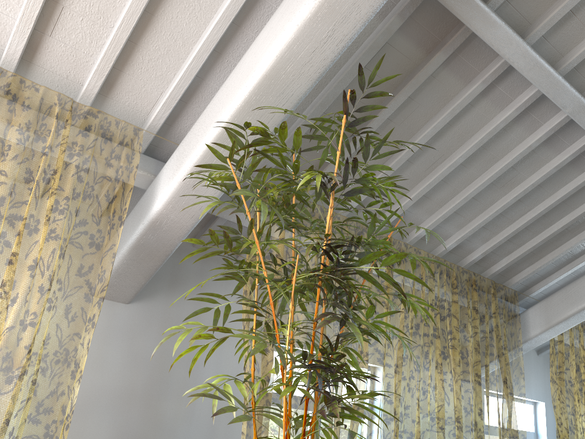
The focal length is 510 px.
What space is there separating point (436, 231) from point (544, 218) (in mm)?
1084

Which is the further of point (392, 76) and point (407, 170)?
point (407, 170)

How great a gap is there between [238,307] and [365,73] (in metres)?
2.20

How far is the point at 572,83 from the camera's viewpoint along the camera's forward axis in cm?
366

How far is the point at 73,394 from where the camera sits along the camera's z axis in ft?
23.3

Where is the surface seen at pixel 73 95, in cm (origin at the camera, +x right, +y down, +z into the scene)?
(-132, -75, 306)

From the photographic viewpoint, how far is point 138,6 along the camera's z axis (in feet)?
8.75

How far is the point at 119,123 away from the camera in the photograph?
31.7 ft

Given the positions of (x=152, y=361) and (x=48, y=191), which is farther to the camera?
(x=48, y=191)

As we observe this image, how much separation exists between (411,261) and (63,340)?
25.8ft

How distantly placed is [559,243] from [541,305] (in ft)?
2.38

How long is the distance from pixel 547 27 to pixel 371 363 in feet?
21.0

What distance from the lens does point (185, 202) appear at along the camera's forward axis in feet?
10.1

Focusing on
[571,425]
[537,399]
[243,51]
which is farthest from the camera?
[571,425]

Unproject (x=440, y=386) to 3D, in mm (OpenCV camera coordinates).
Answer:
(3585, 4041, 12253)

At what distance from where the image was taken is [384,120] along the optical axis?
3.53m

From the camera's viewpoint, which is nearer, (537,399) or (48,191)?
(537,399)

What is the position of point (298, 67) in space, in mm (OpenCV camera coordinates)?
(30, -754, 2518)

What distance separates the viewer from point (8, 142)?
9150 mm

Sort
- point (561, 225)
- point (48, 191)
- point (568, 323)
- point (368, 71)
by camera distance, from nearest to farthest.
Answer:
1. point (368, 71)
2. point (561, 225)
3. point (568, 323)
4. point (48, 191)

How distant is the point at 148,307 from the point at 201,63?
6.20 ft

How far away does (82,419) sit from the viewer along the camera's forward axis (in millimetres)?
3395

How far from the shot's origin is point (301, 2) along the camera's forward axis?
93.0 inches
